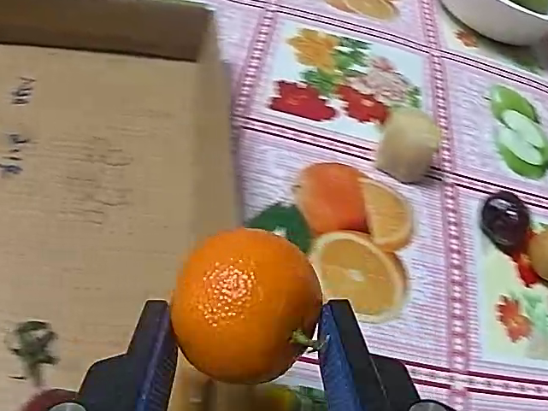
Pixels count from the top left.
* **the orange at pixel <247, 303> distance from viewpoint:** 10.5 centimeters
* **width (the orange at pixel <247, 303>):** 3.2 centimeters
